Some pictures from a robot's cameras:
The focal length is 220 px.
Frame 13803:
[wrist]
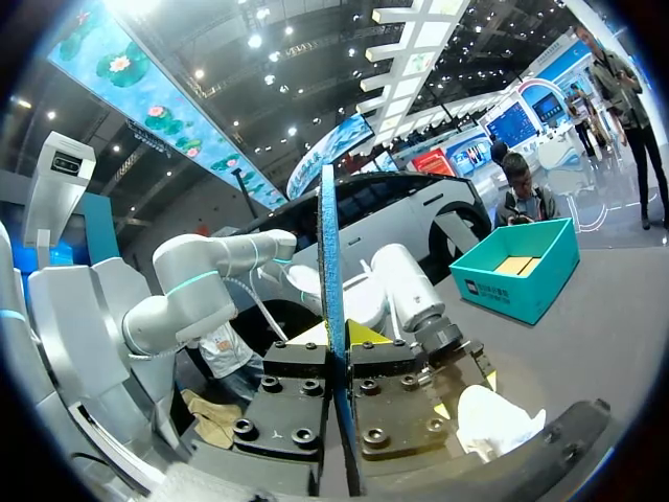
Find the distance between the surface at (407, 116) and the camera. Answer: Roughly 6.75 m.
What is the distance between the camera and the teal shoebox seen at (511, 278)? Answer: Roughly 0.39 m.
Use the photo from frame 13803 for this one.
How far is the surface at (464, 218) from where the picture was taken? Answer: Roughly 2.71 m.
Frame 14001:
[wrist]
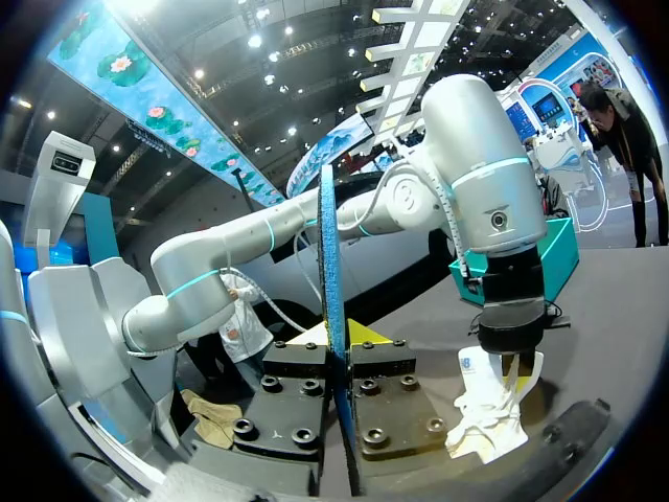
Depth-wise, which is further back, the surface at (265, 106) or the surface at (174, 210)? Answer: The surface at (174, 210).
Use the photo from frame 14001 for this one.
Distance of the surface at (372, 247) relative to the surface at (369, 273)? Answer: Roughly 0.32 m.
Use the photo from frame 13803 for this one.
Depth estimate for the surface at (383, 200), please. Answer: Roughly 2.76 m.
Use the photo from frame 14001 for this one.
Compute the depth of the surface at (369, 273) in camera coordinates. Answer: Roughly 2.67 m.
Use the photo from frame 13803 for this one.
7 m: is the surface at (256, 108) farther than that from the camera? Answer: No.
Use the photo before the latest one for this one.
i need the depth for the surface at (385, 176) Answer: Roughly 2.69 m.
